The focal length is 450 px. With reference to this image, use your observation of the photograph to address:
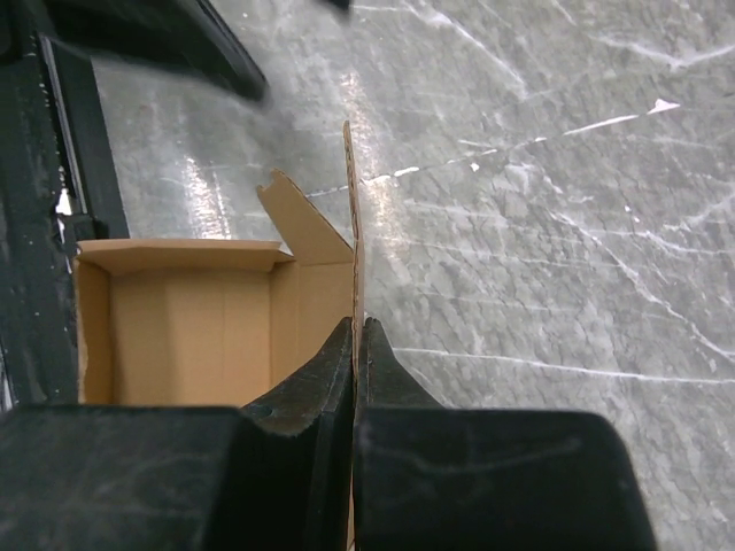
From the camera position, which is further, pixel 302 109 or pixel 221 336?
pixel 302 109

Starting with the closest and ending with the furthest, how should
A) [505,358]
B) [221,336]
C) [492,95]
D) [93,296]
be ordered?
1. [93,296]
2. [221,336]
3. [505,358]
4. [492,95]

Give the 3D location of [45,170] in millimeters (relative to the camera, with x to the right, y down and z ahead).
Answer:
(-235, -73, 318)

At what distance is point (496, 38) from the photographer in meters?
0.350

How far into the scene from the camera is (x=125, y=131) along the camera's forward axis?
325 millimetres

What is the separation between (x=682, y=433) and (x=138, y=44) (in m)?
0.406

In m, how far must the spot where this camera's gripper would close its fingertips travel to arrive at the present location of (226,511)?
0.117

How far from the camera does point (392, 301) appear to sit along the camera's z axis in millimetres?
323

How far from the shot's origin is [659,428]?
325 mm

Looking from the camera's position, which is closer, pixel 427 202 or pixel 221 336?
pixel 221 336

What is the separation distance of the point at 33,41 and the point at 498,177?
356 millimetres

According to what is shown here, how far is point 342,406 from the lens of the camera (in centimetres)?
7.7

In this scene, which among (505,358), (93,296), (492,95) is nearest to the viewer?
(93,296)

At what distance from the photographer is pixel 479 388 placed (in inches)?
12.59

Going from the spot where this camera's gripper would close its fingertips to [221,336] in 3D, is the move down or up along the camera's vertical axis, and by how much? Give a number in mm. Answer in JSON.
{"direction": "down", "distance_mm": 24}

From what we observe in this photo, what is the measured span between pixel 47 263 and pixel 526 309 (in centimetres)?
33.9

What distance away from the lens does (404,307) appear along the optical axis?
32.3 centimetres

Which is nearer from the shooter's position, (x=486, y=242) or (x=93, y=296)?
(x=93, y=296)

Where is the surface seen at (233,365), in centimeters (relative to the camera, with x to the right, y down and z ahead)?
(-9.6, 6.2, 30.4)

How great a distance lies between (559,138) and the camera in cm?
34.4

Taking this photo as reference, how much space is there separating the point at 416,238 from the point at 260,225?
0.370 feet

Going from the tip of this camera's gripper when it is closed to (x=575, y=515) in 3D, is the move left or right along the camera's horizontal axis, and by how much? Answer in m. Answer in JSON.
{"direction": "right", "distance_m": 0.018}

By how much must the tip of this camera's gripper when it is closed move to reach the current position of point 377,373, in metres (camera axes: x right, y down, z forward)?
(0.006, 0.003, -0.054)

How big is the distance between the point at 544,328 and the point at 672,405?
110 mm

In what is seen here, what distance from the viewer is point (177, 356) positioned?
296mm

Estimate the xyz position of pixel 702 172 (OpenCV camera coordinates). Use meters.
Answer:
(0.255, -0.078, 0.349)

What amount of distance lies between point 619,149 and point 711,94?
93mm
